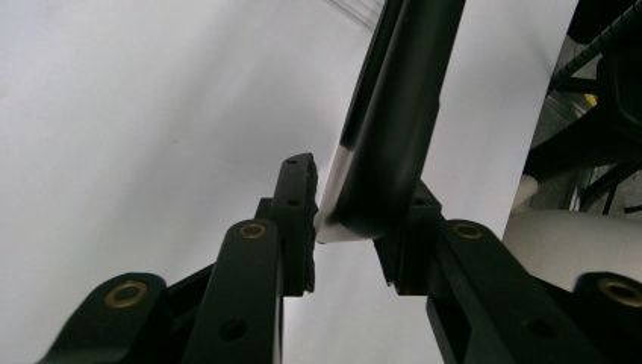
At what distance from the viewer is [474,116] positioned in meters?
0.294

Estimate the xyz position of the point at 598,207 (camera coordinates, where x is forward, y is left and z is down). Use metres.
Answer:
(1.187, -1.012, 0.090)

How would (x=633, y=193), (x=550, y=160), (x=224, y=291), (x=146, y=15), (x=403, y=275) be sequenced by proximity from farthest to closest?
(x=633, y=193) → (x=550, y=160) → (x=146, y=15) → (x=403, y=275) → (x=224, y=291)

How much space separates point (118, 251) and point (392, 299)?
186 millimetres

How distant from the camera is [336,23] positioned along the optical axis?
26.2 cm

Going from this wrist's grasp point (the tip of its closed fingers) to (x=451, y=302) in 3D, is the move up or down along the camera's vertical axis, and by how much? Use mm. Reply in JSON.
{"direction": "down", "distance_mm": 25}

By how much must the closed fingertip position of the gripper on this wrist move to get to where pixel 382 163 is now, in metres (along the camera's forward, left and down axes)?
(-0.040, -0.003, -0.006)

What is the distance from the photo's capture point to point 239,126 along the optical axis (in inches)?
8.89

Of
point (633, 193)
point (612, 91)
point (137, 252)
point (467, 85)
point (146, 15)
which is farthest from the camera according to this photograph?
point (633, 193)

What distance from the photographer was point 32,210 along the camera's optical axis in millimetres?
182

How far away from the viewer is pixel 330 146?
0.245 meters

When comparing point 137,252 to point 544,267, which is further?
point 544,267

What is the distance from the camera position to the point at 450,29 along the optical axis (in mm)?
71

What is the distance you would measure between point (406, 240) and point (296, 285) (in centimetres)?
3.0

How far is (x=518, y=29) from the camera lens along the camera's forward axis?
33.0cm

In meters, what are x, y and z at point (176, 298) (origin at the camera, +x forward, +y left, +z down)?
(0.069, 0.030, 0.024)

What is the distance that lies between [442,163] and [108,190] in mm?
244

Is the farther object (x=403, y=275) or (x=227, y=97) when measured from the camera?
(x=227, y=97)

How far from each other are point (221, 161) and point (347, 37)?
142 millimetres

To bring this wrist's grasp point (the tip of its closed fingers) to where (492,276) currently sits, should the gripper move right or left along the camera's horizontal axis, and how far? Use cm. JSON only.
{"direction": "right", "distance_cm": 2.3}

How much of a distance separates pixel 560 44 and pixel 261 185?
35.5 centimetres

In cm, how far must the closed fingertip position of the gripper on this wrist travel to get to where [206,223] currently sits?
13.1

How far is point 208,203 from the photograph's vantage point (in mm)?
212

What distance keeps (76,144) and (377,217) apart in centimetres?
20.1

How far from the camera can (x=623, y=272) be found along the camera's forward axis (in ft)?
0.897

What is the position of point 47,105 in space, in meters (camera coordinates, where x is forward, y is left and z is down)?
(0.192, 0.161, -0.045)
